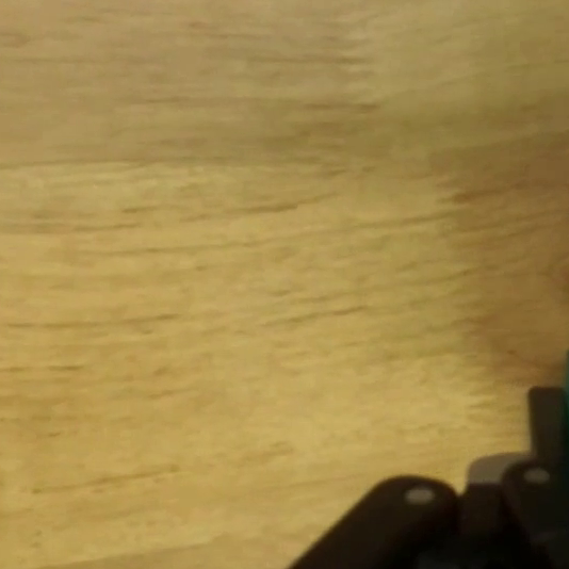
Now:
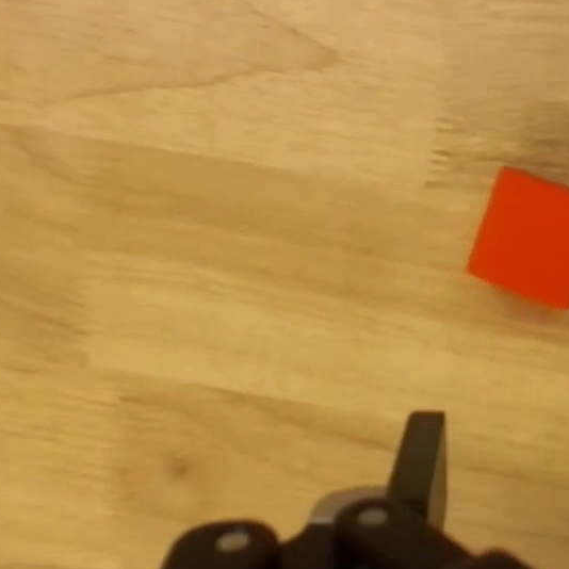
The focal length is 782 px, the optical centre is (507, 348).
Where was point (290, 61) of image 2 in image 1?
out of view
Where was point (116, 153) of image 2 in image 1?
out of view
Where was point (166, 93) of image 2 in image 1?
out of view
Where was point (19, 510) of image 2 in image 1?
[334, 446]
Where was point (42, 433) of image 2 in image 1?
[341, 301]
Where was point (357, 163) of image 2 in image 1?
out of view
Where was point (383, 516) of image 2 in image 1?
on the gripper
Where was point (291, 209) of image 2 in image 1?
out of view
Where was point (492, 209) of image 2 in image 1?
out of view
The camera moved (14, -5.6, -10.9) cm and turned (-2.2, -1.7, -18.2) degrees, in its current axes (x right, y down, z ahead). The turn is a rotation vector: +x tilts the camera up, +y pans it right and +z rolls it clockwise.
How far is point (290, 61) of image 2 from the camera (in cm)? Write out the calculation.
In image 1: out of view, so can't triangulate
Estimated depth ≈ 24.5 cm
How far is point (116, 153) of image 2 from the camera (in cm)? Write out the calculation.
In image 1: out of view, so can't triangulate
Estimated depth ≈ 25.5 cm
